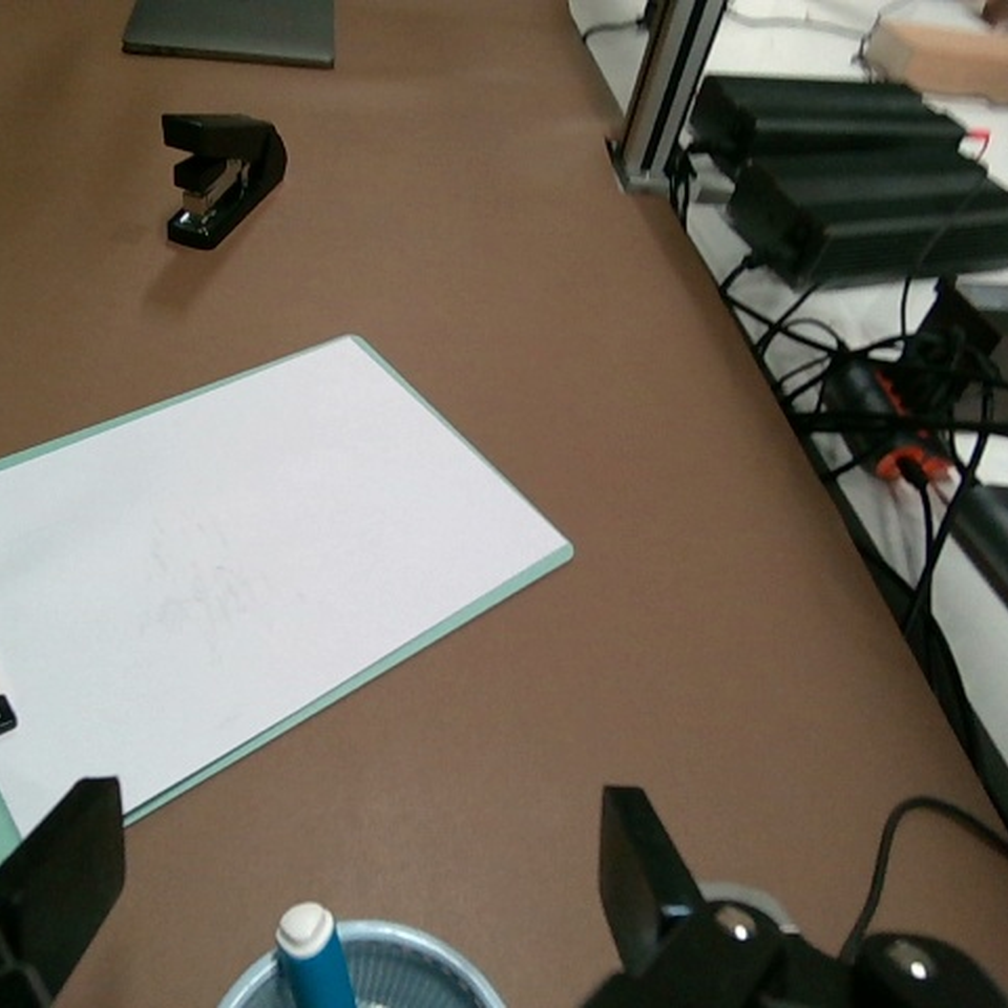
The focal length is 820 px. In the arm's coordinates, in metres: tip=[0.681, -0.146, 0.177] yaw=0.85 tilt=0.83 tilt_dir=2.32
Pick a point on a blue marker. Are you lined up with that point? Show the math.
Blue marker: pixel (307, 939)
Where the gripper would land if lowered vertically: (351, 915)
Gap right in the image ≈ -0.011 m
Gap up in the image ≈ -0.011 m
Image right, in the arm's axes = (cos(yaw), sin(yaw)) = (cos(0.85), sin(0.85)) = (0.660, 0.751)
Image up, in the arm's axes = (-sin(yaw), cos(yaw)) = (-0.751, 0.660)
Move = gap right · image right + gap up · image up = -0.011 · (0.660, 0.751) + (-0.011) · (-0.751, 0.660) = (0.001, -0.016) m
Goal = tip + move = (0.681, -0.146) + (0.001, -0.016) = (0.682, -0.162) m
Length of the move = √(0.001² + (-0.016)²) = 0.016 m
Lined up (within 0.02 m)? 0.016 < 0.02, so yes
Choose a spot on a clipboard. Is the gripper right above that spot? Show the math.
Clipboard: pixel (135, 597)
Where the gripper would land if lowered vertically: (351, 915)
Gap right in the image ≈ -0.108 m
Gap up in the image ≈ 0.166 m
Image right, in the arm's axes = (cos(yaw), sin(yaw)) = (cos(0.85), sin(0.85)) = (0.660, 0.751)
Image up, in the arm's axes = (-sin(yaw), cos(yaw)) = (-0.751, 0.660)
Move = gap right · image right + gap up · image up = -0.108 · (0.660, 0.751) + 0.166 · (-0.751, 0.660) = (-0.196, 0.028) m
Goal = tip + move = (0.681, -0.146) + (-0.196, 0.028) = (0.485, -0.118) m
Length of the move = √((-0.196)² + 0.028²) = 0.198 m
Lined up (within 0.02 m)? 0.198 ≥ 0.02, so no
